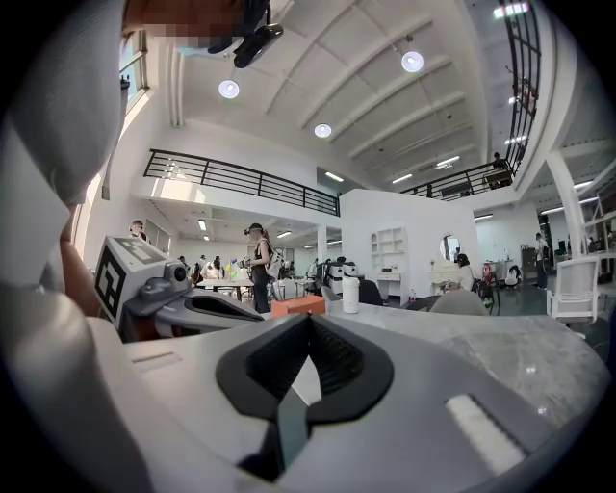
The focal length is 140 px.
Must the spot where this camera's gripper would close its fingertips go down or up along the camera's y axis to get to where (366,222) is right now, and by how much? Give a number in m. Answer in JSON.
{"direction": "up", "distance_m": 0.623}

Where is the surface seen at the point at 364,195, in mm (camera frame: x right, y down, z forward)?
(1730, -1486, 4496)

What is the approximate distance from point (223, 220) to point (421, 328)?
503.5 centimetres

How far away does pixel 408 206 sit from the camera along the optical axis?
3327 millimetres

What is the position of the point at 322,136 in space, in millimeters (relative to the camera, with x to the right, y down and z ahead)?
(355, -3301, 3975)

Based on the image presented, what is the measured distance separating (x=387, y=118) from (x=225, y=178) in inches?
239.84

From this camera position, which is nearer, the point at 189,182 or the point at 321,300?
the point at 321,300

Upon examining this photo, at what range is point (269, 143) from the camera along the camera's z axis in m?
4.207

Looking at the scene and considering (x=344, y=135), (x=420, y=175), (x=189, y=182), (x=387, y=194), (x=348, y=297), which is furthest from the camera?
(x=420, y=175)

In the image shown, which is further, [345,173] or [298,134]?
[345,173]

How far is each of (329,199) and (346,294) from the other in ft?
17.926

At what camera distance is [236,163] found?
3.524 meters

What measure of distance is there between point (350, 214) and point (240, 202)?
138.76 inches

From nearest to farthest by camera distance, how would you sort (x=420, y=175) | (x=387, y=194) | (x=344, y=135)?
(x=387, y=194) → (x=344, y=135) → (x=420, y=175)

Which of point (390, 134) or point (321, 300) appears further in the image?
point (390, 134)

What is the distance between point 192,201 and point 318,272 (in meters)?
3.657

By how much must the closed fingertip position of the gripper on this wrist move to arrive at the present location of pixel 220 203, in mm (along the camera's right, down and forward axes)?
(-2185, -960, 3010)

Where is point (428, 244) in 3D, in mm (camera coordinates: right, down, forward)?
(2754, 70, 2868)

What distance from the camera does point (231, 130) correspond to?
347.0 cm

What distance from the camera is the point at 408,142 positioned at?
498.7cm

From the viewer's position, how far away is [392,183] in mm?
7891

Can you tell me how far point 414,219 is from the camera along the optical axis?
3.189 metres

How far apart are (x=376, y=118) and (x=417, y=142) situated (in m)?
2.195

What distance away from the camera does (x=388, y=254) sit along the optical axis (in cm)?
364.9

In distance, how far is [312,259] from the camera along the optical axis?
8.896m

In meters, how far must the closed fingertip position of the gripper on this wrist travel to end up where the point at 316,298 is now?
0.722

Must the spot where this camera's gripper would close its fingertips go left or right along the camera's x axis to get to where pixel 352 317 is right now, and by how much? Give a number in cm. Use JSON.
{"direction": "right", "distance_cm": 20.7}
